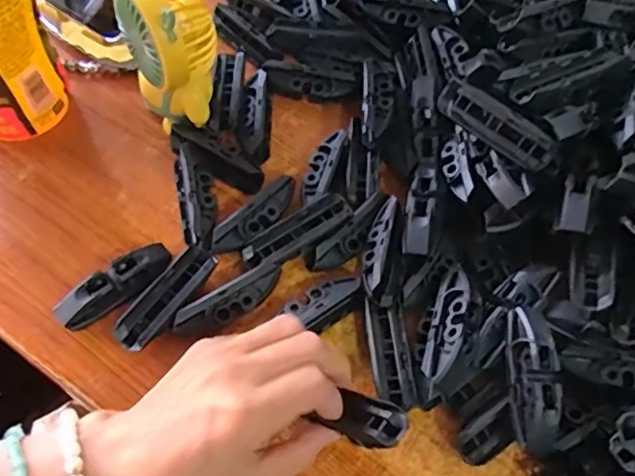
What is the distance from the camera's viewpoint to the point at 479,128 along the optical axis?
1.198 feet

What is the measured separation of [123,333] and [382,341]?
148mm

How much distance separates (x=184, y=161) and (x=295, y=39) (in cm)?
13.6

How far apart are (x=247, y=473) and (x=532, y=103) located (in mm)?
268

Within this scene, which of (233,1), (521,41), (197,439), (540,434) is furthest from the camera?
(233,1)

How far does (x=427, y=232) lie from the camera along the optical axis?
13.95 inches

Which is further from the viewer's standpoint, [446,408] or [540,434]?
[446,408]

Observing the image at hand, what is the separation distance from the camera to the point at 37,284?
346 mm

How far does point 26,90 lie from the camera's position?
36.7cm

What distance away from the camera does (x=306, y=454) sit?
0.291 metres

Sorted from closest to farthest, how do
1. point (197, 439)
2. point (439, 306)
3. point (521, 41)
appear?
point (197, 439)
point (439, 306)
point (521, 41)

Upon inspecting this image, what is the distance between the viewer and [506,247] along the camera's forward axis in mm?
381

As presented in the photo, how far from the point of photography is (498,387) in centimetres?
33.8

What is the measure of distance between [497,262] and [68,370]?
0.263 meters

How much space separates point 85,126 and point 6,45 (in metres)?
0.082

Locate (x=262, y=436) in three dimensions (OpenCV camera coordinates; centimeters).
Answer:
(-2.4, 8.8, 26.2)

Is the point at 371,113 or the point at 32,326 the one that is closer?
the point at 32,326

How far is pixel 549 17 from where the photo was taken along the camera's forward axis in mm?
397

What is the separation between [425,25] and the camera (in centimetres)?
44.1

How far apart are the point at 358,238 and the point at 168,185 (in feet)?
0.429

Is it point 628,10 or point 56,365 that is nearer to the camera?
point 56,365

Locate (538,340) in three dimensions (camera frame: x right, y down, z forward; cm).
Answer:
(11.5, 5.4, 32.1)

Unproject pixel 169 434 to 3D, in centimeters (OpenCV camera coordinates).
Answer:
(-6.5, 8.7, 25.9)
